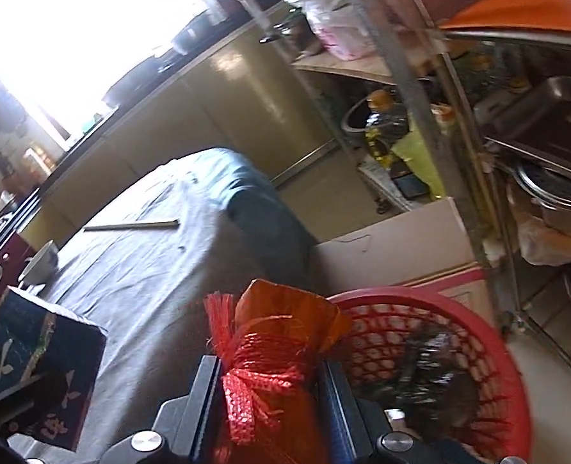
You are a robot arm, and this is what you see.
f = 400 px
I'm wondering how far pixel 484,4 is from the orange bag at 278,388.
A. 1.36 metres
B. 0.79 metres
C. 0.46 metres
C.

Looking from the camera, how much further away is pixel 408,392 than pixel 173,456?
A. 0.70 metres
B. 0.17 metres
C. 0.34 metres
B.

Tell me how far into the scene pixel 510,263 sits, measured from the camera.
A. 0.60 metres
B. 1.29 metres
A.

